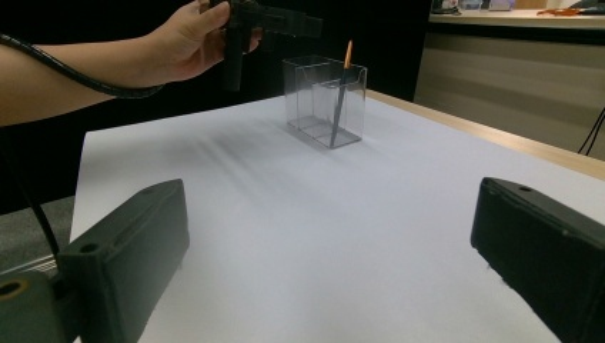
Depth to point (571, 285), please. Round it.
6 cm
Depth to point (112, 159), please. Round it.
43 cm
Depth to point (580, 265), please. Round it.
6 cm
